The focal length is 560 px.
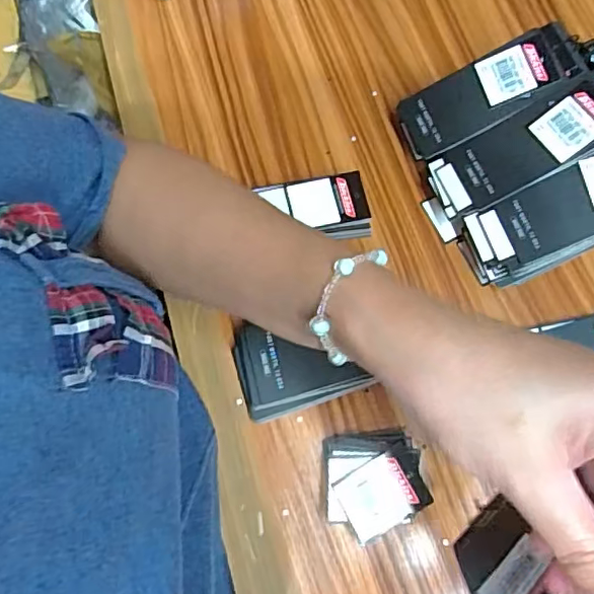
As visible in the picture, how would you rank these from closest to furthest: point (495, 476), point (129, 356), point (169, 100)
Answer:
point (495, 476), point (129, 356), point (169, 100)

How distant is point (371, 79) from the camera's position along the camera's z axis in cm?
43.9

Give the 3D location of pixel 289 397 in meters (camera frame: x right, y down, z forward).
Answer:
(-0.004, 0.062, 0.356)

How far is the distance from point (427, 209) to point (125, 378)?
0.269 metres

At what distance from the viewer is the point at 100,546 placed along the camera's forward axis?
0.209m

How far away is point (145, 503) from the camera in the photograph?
0.750 ft

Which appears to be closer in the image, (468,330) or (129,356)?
(468,330)

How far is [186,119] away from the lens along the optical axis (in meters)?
0.445

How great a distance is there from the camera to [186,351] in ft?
1.259

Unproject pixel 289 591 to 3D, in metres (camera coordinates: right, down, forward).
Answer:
(-0.004, 0.175, 0.355)

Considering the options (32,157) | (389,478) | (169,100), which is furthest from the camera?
(169,100)

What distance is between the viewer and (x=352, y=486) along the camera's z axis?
13.48 inches

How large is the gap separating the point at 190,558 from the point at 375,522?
0.106 metres

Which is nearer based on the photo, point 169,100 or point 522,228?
point 522,228

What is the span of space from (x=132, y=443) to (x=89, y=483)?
0.022m

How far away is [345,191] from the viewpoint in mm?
392

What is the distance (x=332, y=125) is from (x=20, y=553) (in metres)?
0.343

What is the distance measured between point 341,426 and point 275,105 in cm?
25.0

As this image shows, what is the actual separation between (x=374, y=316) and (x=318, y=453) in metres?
0.194

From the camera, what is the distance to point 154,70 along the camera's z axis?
1.474 ft

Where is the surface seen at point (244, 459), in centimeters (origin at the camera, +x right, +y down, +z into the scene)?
(-3.2, 10.3, 37.2)

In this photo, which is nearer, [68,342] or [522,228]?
[68,342]

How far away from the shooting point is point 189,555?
298mm
